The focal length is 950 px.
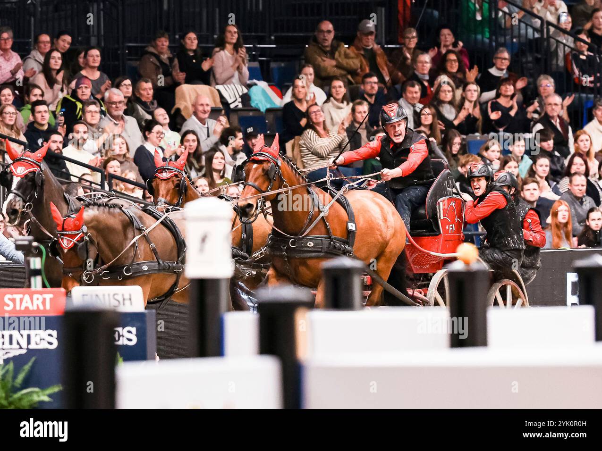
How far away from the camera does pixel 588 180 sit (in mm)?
13085

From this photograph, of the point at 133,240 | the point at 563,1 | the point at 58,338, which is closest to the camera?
the point at 58,338

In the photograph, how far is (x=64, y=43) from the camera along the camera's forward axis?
39.8 feet

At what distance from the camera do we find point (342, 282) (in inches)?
72.2

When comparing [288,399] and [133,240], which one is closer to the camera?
[288,399]

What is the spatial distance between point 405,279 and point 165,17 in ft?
25.1

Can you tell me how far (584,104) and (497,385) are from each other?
1412 cm

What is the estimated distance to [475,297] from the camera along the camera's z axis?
1.65m

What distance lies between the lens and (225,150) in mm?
11893

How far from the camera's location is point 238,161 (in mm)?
11994

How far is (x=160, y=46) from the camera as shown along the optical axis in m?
13.1

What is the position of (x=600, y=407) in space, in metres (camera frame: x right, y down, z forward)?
(0.49, 0.29, 1.54)

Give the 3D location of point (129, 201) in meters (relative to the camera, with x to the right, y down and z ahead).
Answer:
(-1.45, -0.20, 8.06)

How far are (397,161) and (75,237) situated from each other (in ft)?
9.70

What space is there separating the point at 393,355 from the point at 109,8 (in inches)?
503

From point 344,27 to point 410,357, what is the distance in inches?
537

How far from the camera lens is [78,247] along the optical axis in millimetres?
6976

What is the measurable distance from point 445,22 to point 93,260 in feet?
30.1

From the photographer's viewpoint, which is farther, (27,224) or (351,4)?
(351,4)

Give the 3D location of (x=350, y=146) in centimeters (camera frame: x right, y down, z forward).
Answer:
(64, -102, 1237)

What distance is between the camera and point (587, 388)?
5.07 ft

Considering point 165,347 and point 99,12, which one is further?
point 99,12

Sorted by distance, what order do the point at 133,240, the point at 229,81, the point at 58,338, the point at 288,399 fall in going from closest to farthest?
1. the point at 288,399
2. the point at 58,338
3. the point at 133,240
4. the point at 229,81
